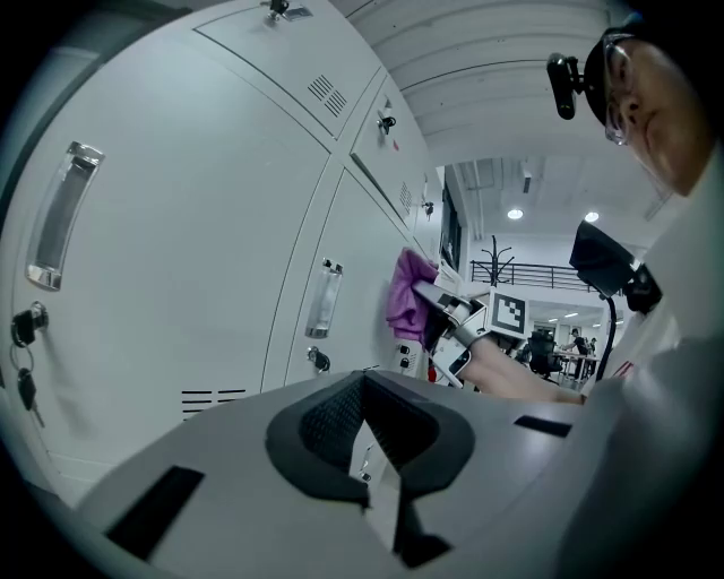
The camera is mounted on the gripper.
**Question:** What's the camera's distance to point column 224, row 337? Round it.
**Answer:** About 0.13 m.

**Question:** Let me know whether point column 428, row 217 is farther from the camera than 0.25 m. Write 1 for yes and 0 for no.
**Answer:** 1

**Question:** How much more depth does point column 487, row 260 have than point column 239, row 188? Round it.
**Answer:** About 4.98 m.

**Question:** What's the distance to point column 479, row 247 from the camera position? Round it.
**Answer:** About 5.31 m.

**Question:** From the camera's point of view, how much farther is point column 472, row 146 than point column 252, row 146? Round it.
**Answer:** About 0.93 m.

